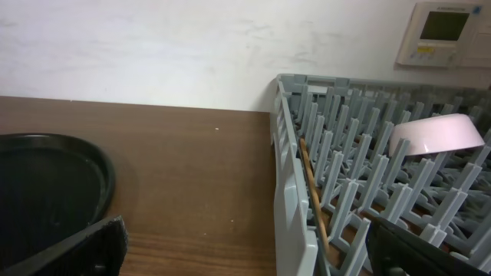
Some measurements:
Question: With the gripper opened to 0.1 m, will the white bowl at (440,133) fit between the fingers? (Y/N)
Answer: Y.

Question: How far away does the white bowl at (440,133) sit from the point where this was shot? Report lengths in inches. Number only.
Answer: 13

